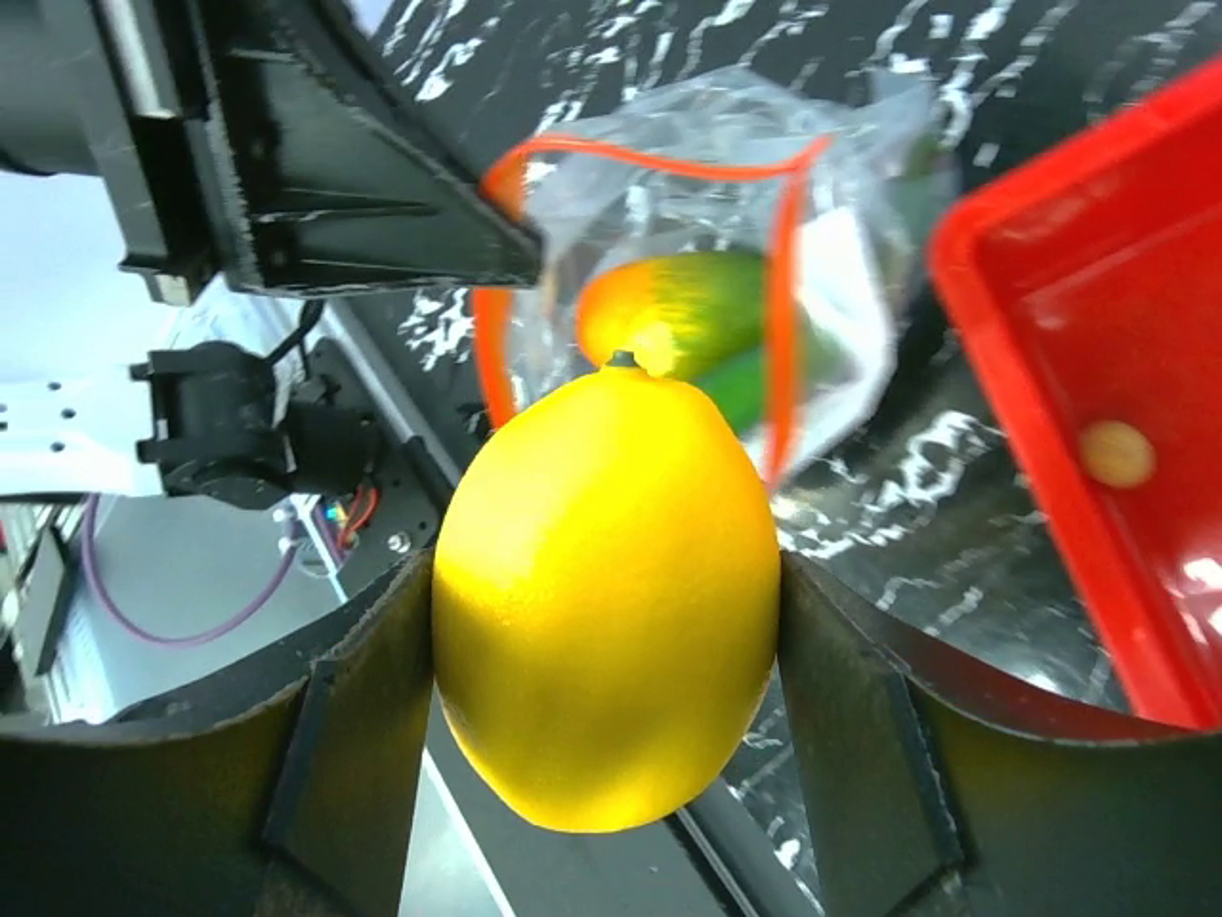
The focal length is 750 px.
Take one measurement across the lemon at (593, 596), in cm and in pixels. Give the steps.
Physical size ≈ 5.8 cm
Opposite edges: (434, 596), (778, 596)
Size in pixels = 778 − 434 = 344 px
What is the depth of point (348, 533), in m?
0.533
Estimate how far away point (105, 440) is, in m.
0.386
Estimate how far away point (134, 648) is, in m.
0.707
